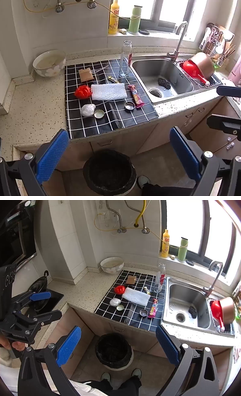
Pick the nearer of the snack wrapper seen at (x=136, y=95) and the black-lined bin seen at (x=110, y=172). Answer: The snack wrapper
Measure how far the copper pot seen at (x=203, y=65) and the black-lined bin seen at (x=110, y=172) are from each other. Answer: Roughly 37.9 in
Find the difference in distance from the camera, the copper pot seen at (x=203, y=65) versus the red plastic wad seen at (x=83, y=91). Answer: Roughly 8.8 in
